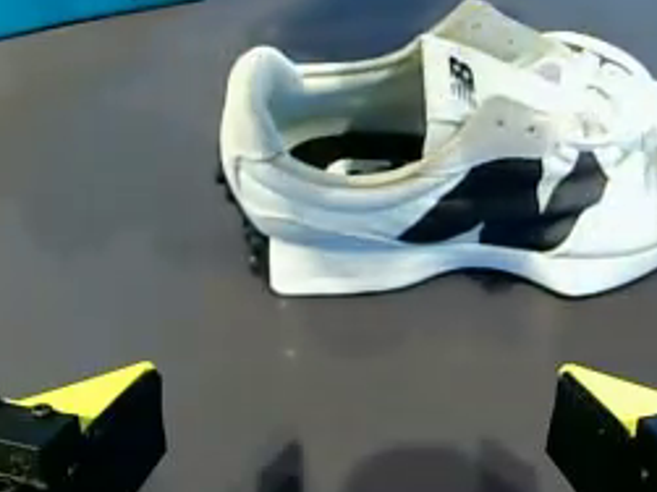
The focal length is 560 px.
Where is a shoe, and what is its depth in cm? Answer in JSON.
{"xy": [498, 145], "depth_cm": 22.0}
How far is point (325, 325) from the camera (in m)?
0.274
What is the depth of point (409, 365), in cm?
25.8
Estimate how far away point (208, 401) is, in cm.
25.2
